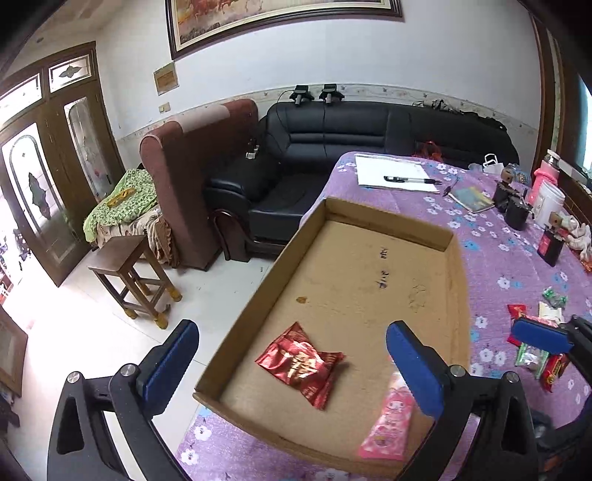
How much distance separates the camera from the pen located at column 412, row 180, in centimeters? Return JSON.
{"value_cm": 45.2}
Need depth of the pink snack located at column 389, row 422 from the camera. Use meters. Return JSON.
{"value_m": 0.128}
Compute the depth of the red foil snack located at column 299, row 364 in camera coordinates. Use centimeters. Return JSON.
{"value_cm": 16.7}
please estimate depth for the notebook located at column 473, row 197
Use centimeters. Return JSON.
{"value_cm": 38.5}
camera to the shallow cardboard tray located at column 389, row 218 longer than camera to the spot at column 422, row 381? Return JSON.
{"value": true}
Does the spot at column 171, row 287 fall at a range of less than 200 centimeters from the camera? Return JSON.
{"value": true}
